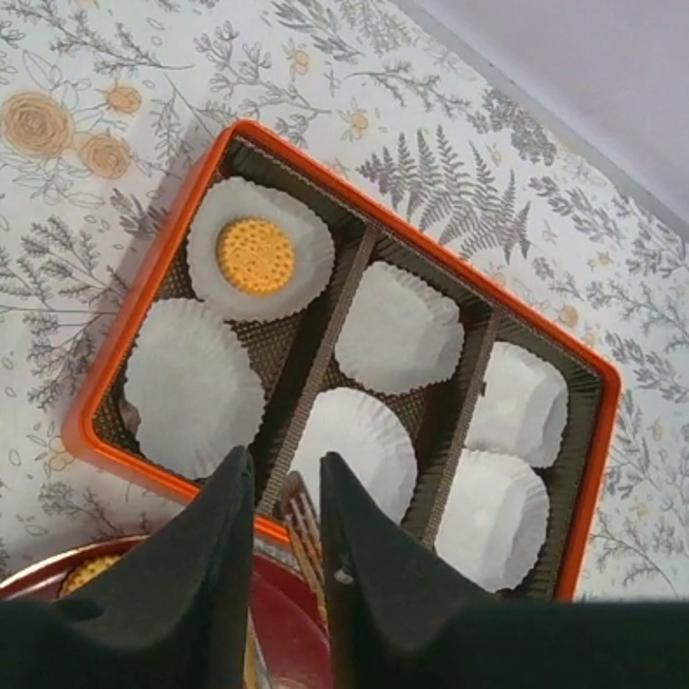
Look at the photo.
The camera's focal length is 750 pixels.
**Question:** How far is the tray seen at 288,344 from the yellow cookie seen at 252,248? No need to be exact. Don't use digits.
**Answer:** Six centimetres

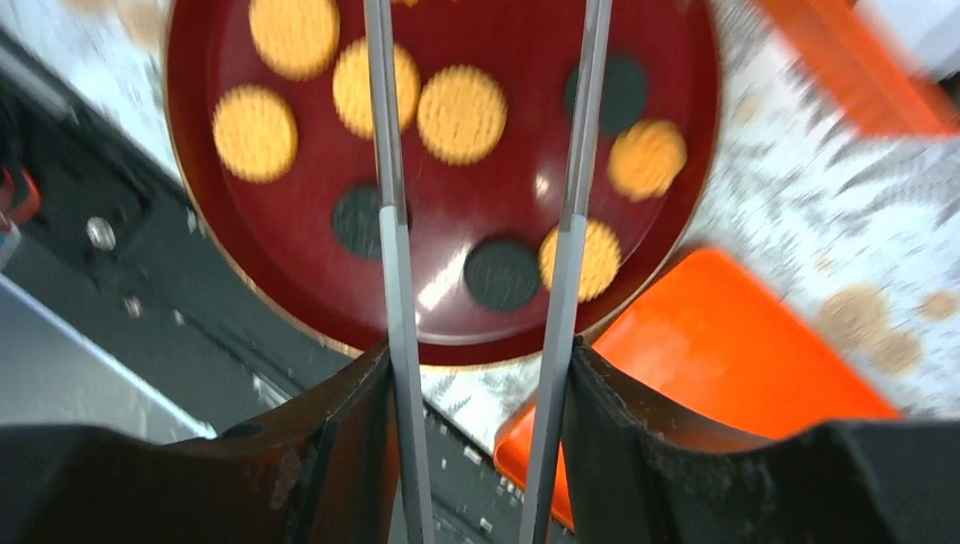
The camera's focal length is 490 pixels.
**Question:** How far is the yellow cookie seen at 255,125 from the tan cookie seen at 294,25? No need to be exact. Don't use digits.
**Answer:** Six centimetres

